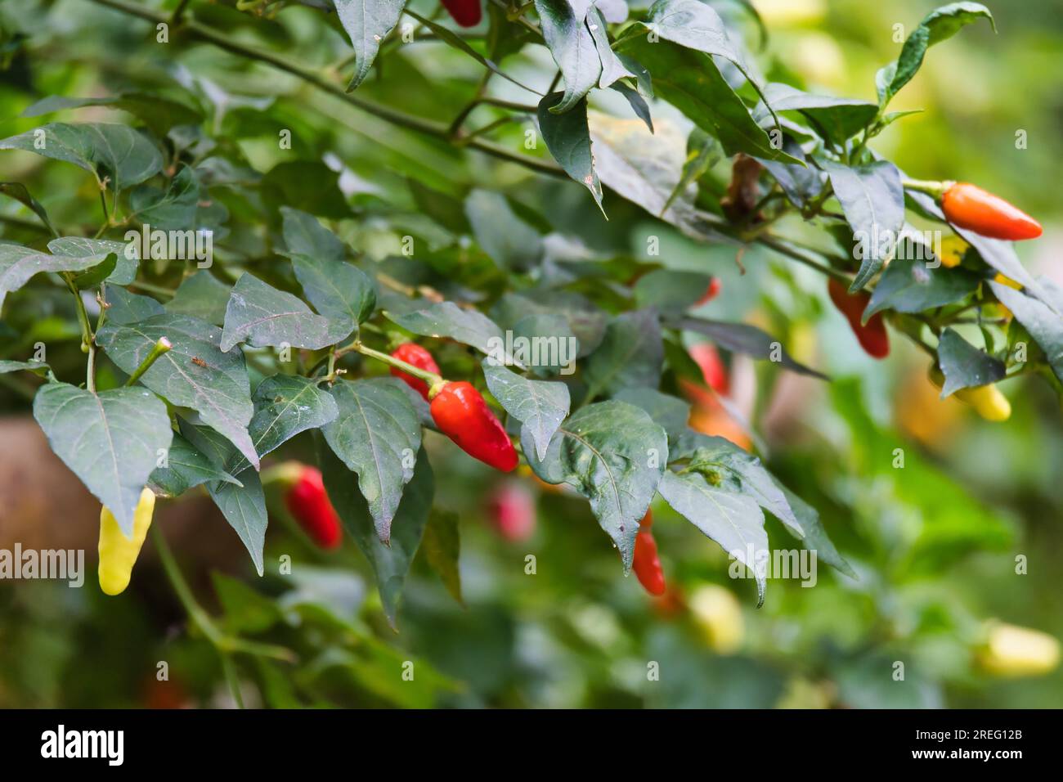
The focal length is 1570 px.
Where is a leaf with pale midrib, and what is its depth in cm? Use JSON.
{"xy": [187, 375], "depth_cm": 38.6}
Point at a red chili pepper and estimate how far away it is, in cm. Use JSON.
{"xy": [987, 214], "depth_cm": 45.3}
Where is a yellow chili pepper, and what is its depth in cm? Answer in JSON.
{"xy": [123, 545], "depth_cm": 39.4}
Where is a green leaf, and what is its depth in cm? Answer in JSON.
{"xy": [365, 528], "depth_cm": 43.8}
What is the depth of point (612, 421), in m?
0.421
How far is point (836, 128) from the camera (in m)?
0.460
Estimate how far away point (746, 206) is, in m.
0.496
